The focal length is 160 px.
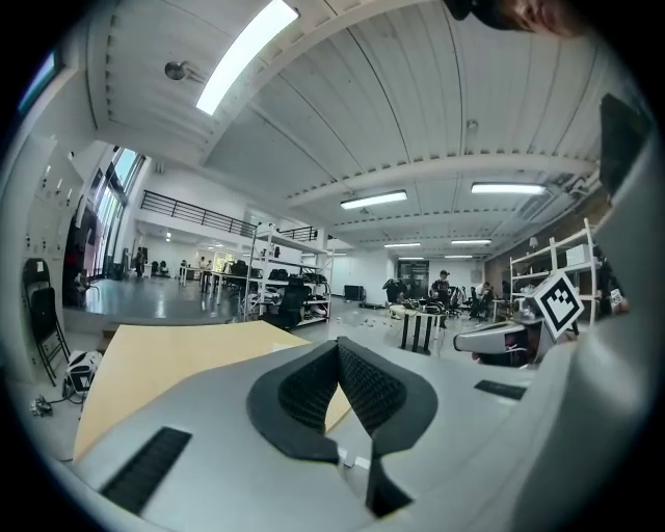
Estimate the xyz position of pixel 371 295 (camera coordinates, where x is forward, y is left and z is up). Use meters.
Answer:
(5.436, -1.367, -1.081)

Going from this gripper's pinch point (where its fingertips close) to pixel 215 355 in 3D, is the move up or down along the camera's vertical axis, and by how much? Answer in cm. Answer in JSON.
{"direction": "down", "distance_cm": 34.9}

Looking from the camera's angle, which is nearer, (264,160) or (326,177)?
(264,160)

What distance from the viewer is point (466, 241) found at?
3.935 m

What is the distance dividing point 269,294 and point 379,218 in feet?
10.418

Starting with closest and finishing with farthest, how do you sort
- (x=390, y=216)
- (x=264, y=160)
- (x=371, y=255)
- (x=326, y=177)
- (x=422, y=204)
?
(x=264, y=160) → (x=326, y=177) → (x=422, y=204) → (x=390, y=216) → (x=371, y=255)

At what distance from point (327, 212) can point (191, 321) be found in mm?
3597

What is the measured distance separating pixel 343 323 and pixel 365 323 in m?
0.594

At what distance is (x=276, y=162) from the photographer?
81.91 inches

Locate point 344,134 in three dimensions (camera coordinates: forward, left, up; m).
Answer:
(1.544, -0.135, 1.557)

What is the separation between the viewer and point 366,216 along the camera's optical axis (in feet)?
12.720

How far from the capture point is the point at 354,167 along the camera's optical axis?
213.2 centimetres

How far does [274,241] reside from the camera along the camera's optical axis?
298.8 centimetres

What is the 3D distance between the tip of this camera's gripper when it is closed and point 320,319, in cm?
376.6

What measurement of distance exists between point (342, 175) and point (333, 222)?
215.0cm

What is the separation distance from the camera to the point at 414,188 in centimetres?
244.5

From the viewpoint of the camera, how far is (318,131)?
4.963ft

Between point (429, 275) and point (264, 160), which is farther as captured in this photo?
point (429, 275)

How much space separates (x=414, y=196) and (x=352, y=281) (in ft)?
11.942

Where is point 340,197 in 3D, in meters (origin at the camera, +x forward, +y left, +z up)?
(3.062, -0.148, 1.384)

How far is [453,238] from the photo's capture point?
14.508 feet

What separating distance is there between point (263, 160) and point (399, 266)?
558.5 cm

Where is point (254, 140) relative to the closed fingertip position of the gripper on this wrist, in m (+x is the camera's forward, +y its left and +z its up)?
(1.502, 1.045, 1.693)

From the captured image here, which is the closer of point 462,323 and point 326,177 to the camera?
point 326,177

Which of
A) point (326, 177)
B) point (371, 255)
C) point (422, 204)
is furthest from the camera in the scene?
point (371, 255)

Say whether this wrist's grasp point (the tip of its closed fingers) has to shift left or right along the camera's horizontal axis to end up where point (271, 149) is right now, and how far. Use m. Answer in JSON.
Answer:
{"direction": "left", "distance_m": 0.854}

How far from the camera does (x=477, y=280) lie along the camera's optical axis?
4936 mm
